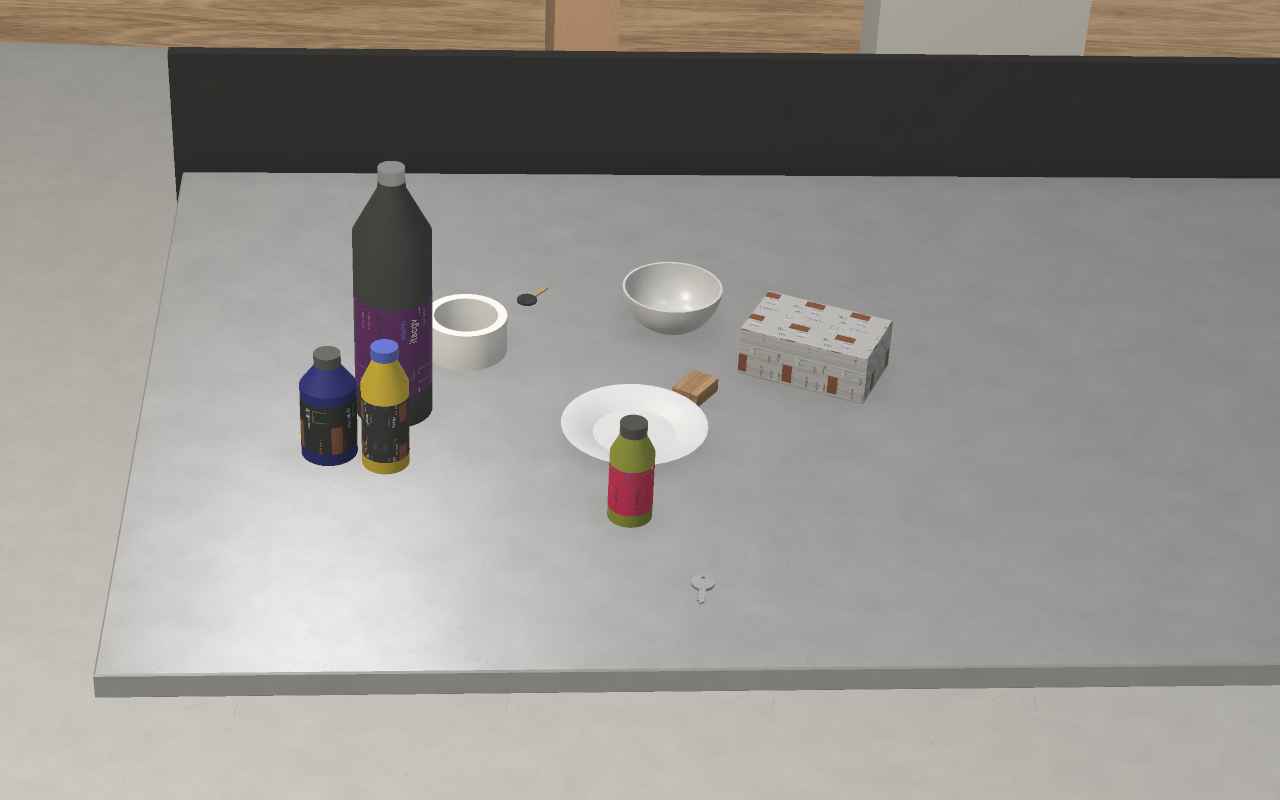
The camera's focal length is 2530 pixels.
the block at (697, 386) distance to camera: 2.95 meters.
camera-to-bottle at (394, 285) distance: 2.78 meters.
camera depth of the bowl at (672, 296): 3.13 meters.
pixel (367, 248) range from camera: 2.76 meters.
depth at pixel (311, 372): 2.77 meters.
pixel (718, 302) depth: 3.06 meters.
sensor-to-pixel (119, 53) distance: 5.45 meters.
